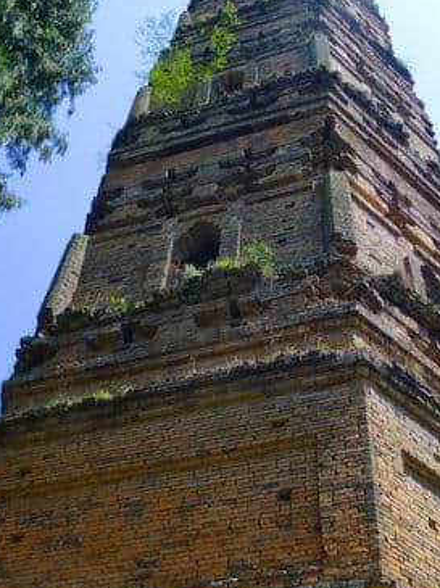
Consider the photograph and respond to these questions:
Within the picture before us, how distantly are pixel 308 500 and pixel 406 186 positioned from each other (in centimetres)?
785

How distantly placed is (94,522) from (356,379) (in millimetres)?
2768

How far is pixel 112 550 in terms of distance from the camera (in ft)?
27.4

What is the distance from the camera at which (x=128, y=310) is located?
11.2 metres

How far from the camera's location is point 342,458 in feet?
26.6

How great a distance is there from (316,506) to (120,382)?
10.5 ft

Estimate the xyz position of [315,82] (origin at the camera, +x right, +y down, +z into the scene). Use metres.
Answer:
(1.51, -3.34, 14.66)

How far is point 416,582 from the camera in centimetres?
745

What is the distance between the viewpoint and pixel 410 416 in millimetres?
9076

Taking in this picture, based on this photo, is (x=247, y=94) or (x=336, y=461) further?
(x=247, y=94)

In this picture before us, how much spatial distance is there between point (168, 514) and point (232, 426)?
3.48 feet

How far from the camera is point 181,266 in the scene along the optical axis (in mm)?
12347

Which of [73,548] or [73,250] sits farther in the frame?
[73,250]

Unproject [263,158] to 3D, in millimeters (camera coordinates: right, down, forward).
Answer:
(628, -1952, 13389)

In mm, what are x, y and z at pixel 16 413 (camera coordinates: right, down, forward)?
(-2201, 1290, 10241)

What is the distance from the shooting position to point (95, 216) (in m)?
13.7

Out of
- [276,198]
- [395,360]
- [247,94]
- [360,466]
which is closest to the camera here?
[360,466]

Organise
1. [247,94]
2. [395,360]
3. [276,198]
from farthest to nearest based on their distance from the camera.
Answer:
[247,94]
[276,198]
[395,360]

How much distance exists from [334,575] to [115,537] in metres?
2.19

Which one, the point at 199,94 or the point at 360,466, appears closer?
the point at 360,466

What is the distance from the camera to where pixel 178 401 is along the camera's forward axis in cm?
943

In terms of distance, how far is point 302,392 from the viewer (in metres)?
8.91

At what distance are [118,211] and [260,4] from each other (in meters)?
7.58
